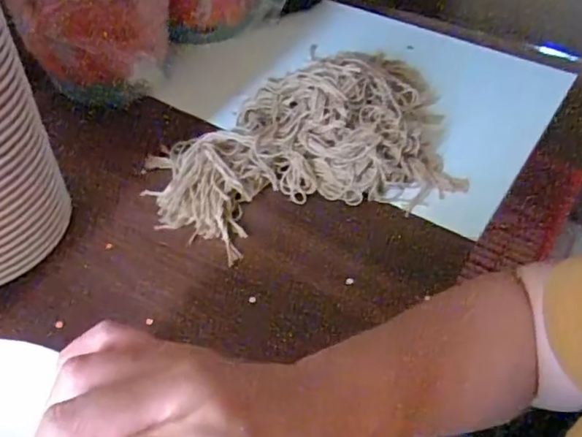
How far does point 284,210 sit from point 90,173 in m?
0.19

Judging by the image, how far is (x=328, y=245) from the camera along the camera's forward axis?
51.3 cm

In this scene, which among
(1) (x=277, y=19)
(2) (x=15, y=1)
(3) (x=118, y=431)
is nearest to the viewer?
(3) (x=118, y=431)

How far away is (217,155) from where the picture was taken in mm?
536

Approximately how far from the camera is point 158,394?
0.628 feet

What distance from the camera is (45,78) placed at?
0.57m

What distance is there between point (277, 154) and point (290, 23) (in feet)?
1.27

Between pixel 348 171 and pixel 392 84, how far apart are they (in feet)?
0.48

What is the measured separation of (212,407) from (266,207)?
36.3cm

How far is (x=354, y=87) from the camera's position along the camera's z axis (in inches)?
23.05

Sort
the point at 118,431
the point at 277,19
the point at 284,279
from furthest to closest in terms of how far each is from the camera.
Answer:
the point at 277,19
the point at 284,279
the point at 118,431

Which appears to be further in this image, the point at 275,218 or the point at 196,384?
the point at 275,218

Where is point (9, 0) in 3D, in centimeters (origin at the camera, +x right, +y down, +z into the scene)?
(-27.0, -20.8, 53.9)

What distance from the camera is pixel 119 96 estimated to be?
60.0cm

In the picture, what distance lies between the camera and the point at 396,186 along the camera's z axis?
0.56m

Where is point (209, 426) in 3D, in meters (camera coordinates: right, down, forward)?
(-0.026, 0.066, 0.179)

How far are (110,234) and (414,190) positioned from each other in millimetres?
292

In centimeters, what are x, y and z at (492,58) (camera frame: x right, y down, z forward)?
(30.5, -24.2, 85.1)

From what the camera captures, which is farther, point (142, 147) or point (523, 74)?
point (523, 74)

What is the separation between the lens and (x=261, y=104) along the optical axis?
60.3 centimetres

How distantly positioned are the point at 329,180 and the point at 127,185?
0.20 m

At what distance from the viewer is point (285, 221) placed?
52.9 cm

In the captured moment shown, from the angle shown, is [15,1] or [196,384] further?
[15,1]
